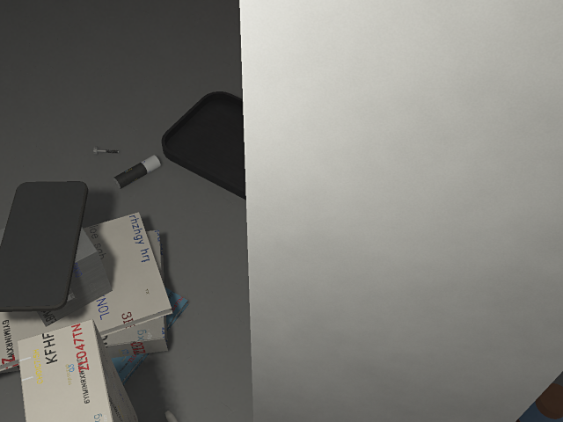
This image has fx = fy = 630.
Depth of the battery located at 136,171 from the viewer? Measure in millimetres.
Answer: 853
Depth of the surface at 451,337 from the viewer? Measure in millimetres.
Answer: 360
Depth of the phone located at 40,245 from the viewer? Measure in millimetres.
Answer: 625
